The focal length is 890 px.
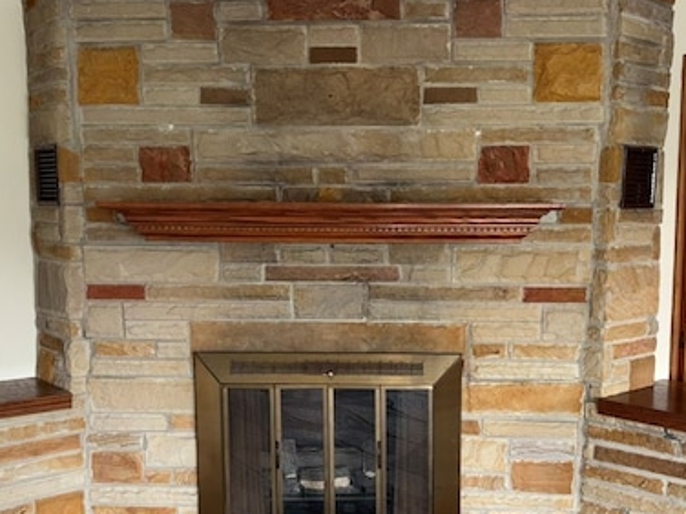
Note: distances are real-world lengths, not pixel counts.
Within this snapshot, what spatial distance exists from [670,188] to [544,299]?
2.46 feet

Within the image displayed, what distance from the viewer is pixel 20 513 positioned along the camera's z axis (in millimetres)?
2860

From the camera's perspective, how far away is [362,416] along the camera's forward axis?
294 cm

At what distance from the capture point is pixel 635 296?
2.93 metres

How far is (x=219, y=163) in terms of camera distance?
287 centimetres

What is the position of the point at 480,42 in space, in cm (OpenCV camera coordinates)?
(43, -66, 280)

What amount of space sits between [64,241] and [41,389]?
1.69ft

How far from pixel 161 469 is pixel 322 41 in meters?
1.51

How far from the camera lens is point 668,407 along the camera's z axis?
8.93ft

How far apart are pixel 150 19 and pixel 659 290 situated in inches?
76.5

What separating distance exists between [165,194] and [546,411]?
1432 millimetres

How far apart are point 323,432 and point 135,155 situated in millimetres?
1095

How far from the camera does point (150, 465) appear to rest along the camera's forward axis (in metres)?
2.98

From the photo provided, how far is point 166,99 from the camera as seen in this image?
113 inches

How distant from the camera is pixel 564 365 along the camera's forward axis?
2.87 m

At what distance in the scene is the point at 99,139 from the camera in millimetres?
2910

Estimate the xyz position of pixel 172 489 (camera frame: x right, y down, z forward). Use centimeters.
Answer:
(-58, 79, 298)

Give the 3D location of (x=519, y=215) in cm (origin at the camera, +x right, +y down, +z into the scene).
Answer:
(53, -12, 266)
